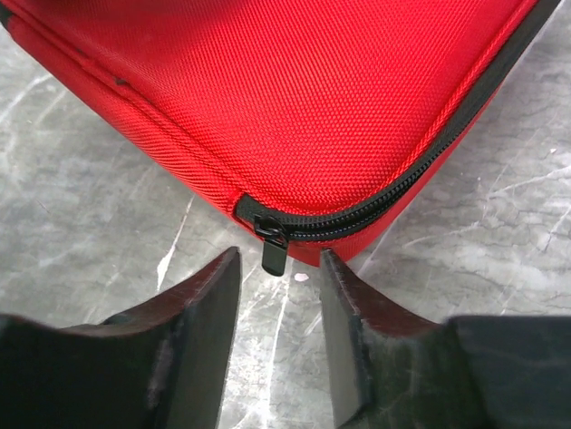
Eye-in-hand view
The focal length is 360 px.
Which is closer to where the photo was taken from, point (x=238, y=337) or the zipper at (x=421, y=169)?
the zipper at (x=421, y=169)
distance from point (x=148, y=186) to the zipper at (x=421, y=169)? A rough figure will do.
186 mm
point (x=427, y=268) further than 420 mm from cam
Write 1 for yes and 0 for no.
0
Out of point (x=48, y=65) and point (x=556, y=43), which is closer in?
point (x=48, y=65)
